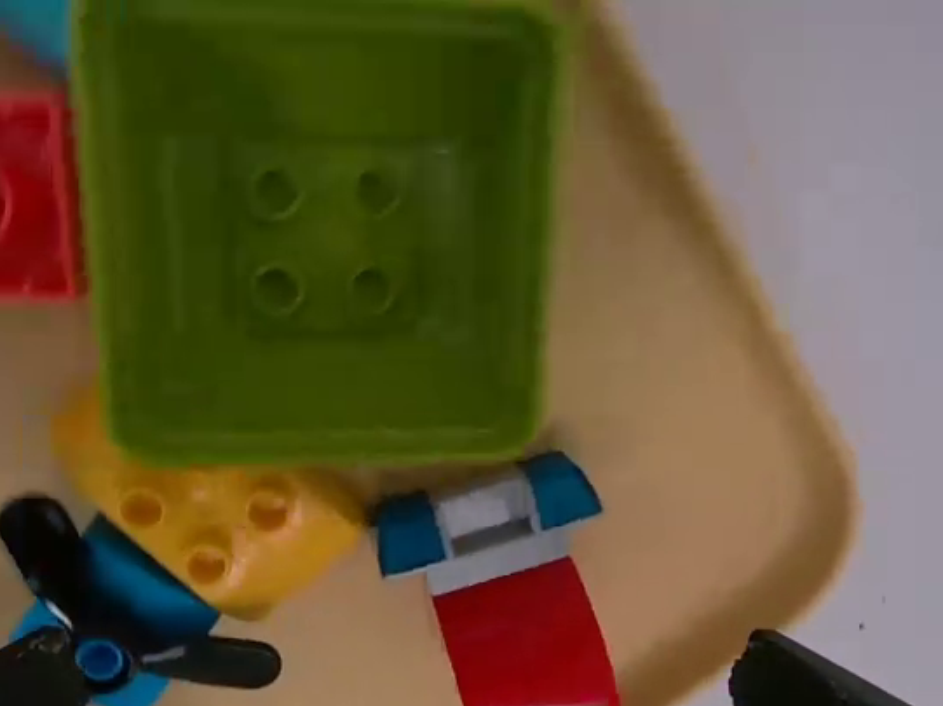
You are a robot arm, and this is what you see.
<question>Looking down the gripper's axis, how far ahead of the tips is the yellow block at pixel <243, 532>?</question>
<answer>4.0 centimeters</answer>
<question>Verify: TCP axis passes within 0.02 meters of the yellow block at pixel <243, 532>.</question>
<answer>No</answer>
